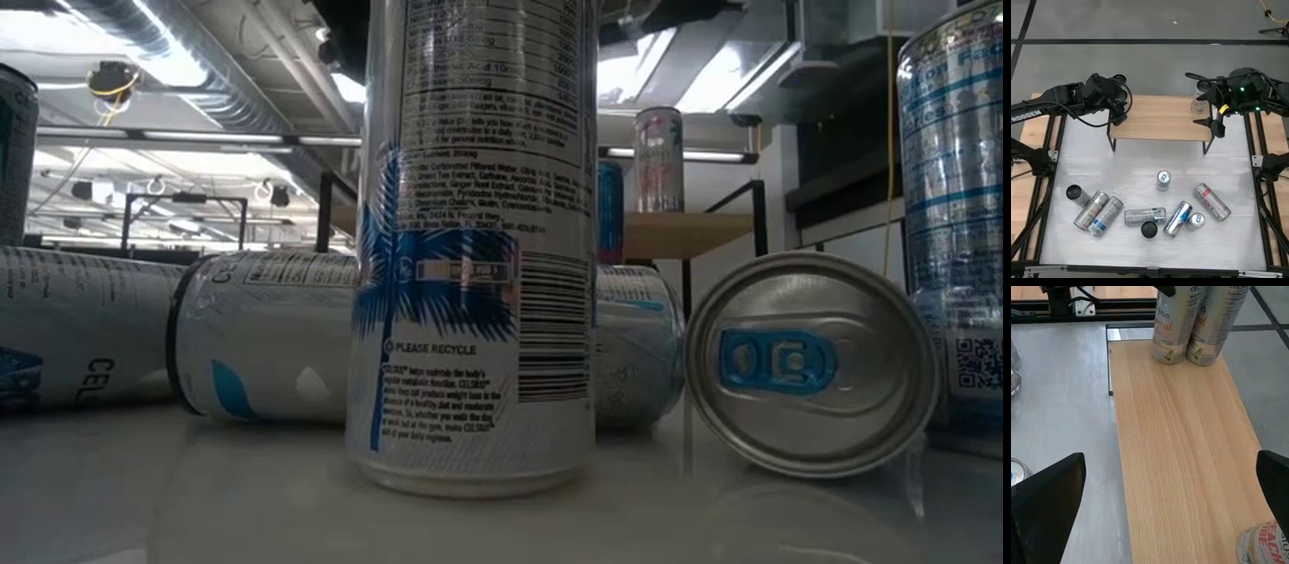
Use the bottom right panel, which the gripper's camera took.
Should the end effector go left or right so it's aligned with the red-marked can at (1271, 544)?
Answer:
right
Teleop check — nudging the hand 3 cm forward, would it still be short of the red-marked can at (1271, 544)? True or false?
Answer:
true
